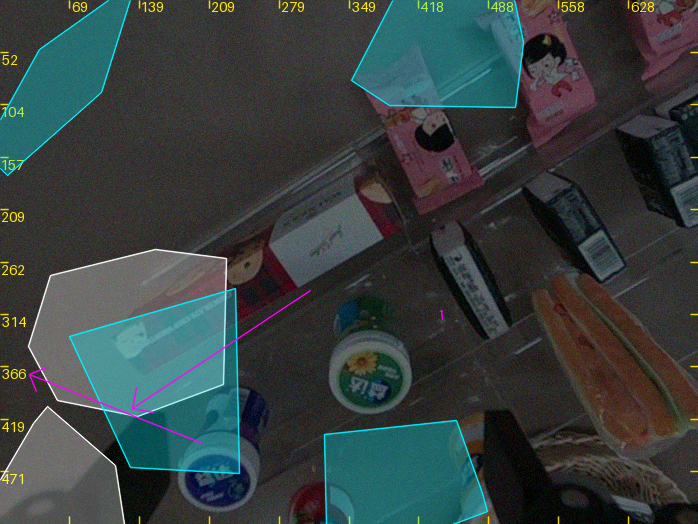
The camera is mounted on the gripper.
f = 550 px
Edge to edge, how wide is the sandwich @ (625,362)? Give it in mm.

54 millimeters

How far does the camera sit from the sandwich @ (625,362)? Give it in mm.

304 millimeters

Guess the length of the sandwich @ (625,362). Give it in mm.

120 millimeters

